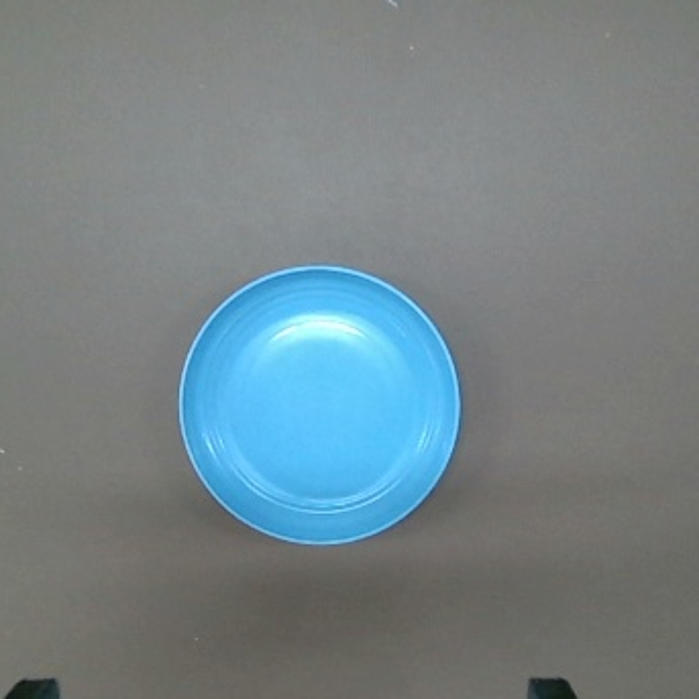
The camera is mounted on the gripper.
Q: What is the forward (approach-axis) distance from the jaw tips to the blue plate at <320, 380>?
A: Looks like 41.5 cm.
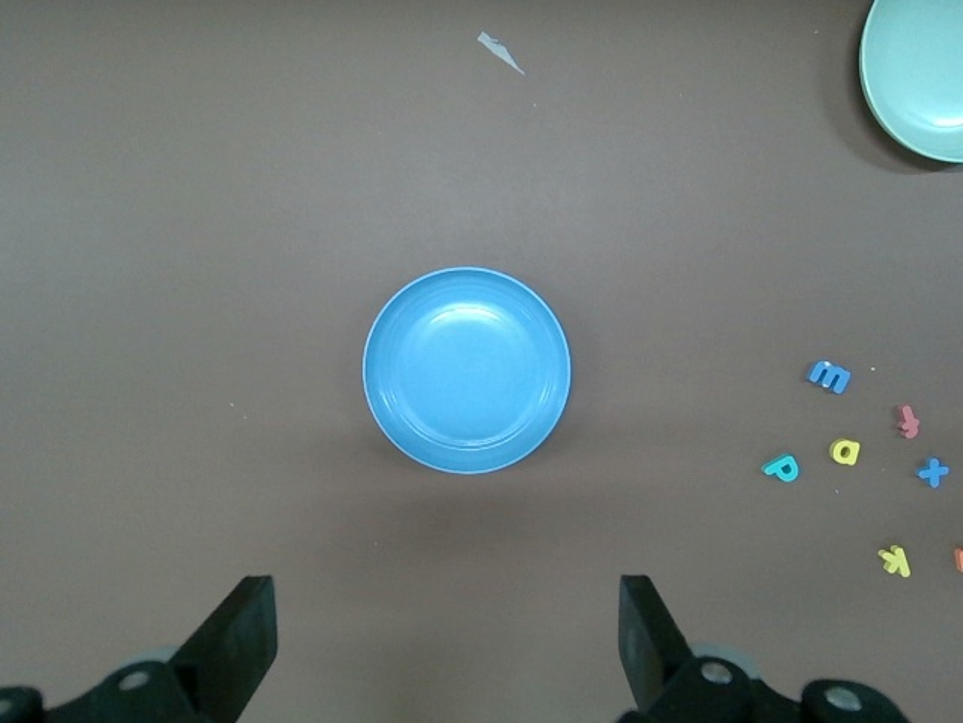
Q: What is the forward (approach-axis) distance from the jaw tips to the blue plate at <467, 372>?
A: Looks like 41.4 cm.
